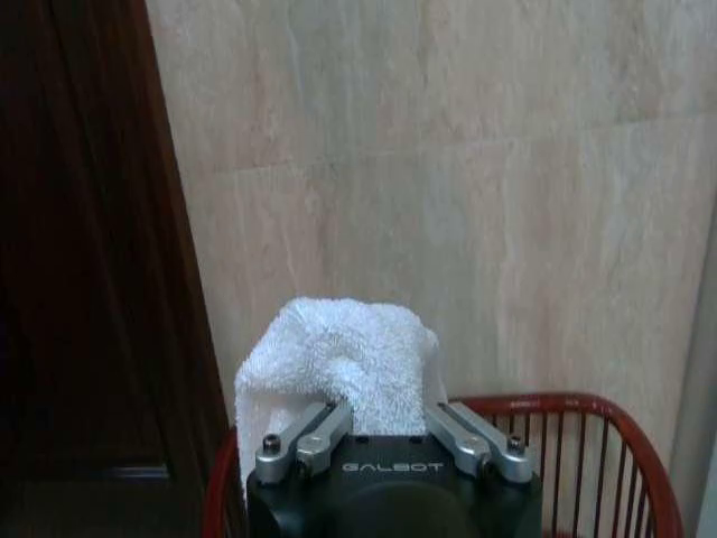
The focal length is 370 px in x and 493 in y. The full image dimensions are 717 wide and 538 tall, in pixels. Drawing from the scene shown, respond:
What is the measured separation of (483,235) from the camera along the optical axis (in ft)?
1.13

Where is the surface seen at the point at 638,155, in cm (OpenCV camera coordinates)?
(23.5, -7.7, 30.8)

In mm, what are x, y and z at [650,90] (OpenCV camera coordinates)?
(235, -114, 295)

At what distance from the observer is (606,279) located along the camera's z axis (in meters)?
0.34

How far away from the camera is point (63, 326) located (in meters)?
0.58

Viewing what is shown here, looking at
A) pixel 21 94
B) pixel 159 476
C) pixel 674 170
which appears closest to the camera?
pixel 674 170

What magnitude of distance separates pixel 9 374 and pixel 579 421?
87.8 centimetres

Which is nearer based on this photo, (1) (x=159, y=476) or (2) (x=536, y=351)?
(2) (x=536, y=351)

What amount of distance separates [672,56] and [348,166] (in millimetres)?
271

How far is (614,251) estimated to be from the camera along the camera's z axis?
1.088ft

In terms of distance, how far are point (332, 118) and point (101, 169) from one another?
14.34 inches

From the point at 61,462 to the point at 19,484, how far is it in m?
0.11

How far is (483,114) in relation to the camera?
31.8 cm

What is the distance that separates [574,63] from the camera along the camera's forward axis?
0.977 ft

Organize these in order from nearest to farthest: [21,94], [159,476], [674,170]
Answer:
[674,170] < [21,94] < [159,476]

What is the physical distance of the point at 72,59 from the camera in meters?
0.45

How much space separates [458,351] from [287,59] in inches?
10.66

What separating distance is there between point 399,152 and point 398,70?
53 millimetres

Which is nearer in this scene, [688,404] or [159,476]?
[688,404]

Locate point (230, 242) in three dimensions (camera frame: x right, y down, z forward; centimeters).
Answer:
(-14.0, -2.6, 38.6)

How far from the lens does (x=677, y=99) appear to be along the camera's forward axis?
0.965ft

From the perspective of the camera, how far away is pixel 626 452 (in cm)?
36.9
